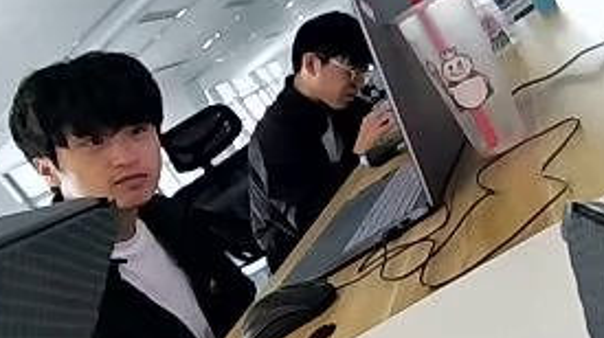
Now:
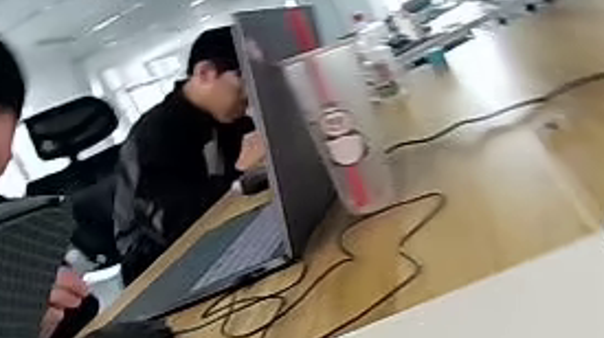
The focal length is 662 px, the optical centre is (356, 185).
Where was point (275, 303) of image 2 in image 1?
[426, 245]
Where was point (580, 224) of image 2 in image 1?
out of view
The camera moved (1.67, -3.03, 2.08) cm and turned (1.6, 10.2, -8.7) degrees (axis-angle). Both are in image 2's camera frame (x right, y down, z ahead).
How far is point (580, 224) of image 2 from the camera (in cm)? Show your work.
In image 1: out of view, so can't triangulate
Depth ≈ 41.5 cm
